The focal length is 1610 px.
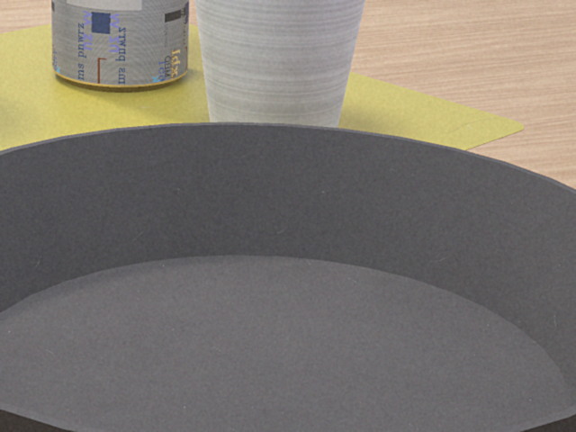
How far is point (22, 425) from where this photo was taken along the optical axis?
377 millimetres

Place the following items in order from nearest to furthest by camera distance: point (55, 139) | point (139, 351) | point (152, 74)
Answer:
1. point (139, 351)
2. point (55, 139)
3. point (152, 74)

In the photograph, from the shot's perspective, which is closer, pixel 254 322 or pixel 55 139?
pixel 254 322

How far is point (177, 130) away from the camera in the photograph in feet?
1.89

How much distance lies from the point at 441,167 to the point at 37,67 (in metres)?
0.29

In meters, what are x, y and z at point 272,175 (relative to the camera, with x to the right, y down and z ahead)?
(-0.006, -0.015, 0.578)

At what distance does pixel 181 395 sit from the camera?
18.61 inches

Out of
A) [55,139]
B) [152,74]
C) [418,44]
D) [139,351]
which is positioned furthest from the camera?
[418,44]

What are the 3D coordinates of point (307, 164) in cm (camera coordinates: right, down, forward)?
(0.7, -1.9, 57.8)

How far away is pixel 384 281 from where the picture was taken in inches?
21.94

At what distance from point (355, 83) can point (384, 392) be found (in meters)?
0.33

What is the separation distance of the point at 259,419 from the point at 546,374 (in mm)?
95

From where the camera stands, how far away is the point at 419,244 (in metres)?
0.56

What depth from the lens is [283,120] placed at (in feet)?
2.19

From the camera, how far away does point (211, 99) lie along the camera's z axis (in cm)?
68.1

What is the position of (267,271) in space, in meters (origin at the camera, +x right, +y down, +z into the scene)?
(-0.007, 0.019, 0.561)

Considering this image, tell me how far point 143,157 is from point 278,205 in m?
0.05

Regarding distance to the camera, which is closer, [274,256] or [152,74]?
[274,256]

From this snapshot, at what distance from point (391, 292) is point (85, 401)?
5.06 inches

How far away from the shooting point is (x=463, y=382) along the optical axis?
489 millimetres

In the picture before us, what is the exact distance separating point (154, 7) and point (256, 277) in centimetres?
23.0

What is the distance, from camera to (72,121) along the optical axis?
28.19 inches
